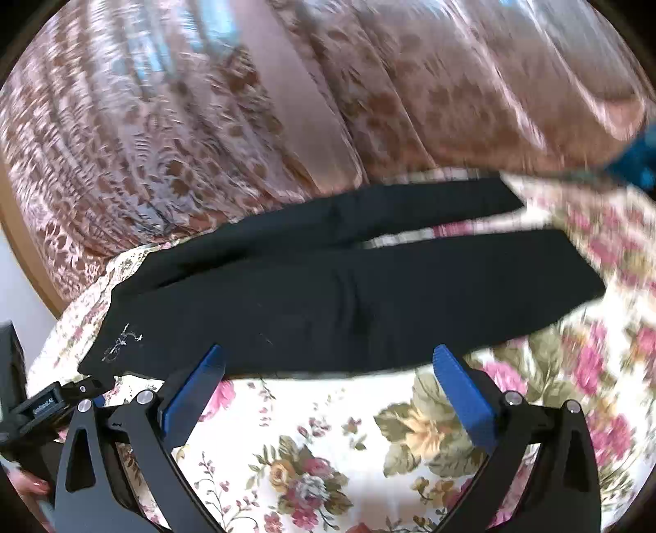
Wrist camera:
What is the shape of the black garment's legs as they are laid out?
Long and narrow, tapering slightly
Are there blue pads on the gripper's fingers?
Yes, each of the gripper's two fingers has a blue pad.
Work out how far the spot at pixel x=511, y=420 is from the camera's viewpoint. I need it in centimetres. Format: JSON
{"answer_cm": 5.2}
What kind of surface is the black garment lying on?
It is lying on a floral-patterned fabric that looks like bedding.
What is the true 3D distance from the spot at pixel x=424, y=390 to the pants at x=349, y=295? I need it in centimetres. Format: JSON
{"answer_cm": 11.8}
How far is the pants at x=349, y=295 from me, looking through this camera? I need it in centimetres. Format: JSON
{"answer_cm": 24.7}
